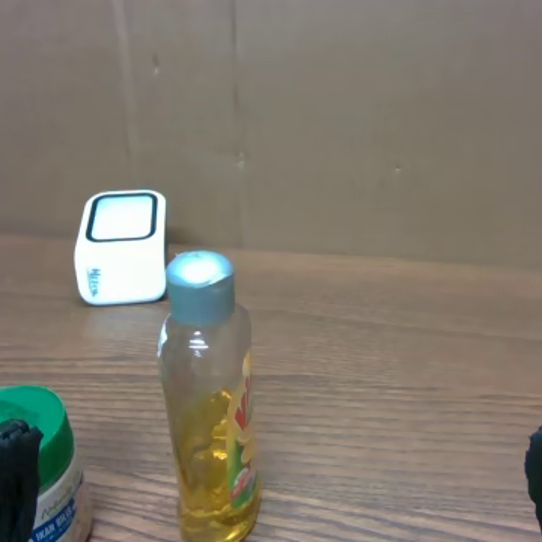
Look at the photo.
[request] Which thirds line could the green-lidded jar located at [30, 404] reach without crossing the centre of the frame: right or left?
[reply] Left.
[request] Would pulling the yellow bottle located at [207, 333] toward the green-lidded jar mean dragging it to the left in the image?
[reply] Yes.
